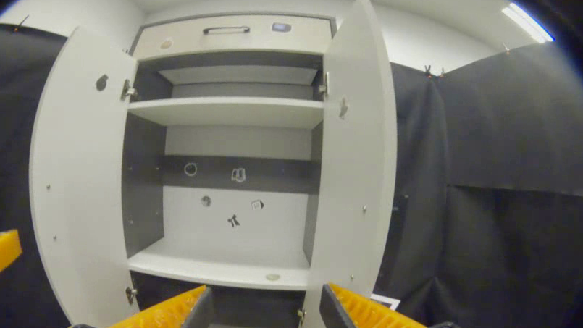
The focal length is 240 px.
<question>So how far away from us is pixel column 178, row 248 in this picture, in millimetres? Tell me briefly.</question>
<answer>Roughly 605 millimetres.</answer>
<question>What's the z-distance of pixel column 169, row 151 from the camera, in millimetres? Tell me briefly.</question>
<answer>Estimated at 708 millimetres.</answer>
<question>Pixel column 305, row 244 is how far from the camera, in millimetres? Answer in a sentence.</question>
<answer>It's 685 millimetres away.</answer>
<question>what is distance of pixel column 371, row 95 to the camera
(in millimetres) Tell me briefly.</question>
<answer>Roughly 259 millimetres from the viewpoint.</answer>
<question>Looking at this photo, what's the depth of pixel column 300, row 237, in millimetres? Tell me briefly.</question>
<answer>Around 749 millimetres.</answer>
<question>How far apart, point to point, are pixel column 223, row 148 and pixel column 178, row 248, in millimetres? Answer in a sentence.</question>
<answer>It's about 395 millimetres.</answer>
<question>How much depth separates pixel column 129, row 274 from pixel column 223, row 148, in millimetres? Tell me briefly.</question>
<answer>313 millimetres farther.</answer>
